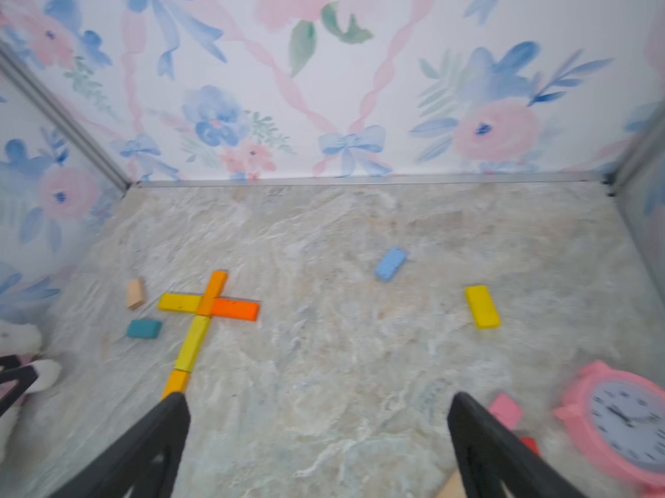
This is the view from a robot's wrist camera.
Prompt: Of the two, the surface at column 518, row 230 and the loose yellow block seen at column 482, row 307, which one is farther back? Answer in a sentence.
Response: In this photo, of the surface at column 518, row 230 and the loose yellow block seen at column 482, row 307, the more distant one is the surface at column 518, row 230.

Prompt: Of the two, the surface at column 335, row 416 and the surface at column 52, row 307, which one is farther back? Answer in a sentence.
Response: In this photo, of the surface at column 335, row 416 and the surface at column 52, row 307, the more distant one is the surface at column 52, row 307.

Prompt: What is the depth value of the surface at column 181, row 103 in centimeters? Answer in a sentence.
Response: From the viewpoint of this photo, the surface at column 181, row 103 is 59.2 cm away.

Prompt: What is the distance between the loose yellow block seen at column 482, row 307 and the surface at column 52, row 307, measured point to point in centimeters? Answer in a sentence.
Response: From the loose yellow block seen at column 482, row 307 to the surface at column 52, row 307 it is 86.1 cm.

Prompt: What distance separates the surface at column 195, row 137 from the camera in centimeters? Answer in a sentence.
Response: In camera coordinates, the surface at column 195, row 137 has a depth of 65.6 cm.

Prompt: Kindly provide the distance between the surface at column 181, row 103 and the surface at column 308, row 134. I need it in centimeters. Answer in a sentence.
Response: The distance from the surface at column 181, row 103 to the surface at column 308, row 134 is 28.0 cm.

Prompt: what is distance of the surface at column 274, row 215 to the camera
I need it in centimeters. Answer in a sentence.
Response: The estimated depth of the surface at column 274, row 215 from the camera is 63.3 cm.

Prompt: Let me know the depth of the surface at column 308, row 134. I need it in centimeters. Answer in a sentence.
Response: In camera coordinates, the surface at column 308, row 134 has a depth of 60.4 cm.

